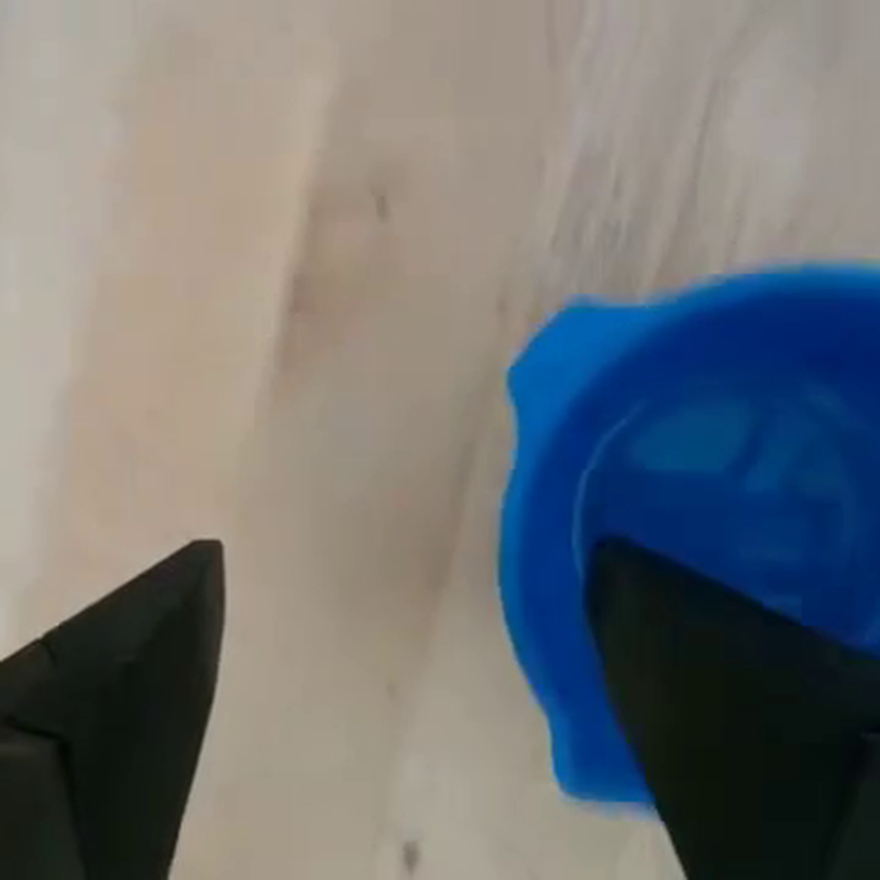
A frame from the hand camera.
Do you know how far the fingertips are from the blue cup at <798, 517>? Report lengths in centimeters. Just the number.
6.6
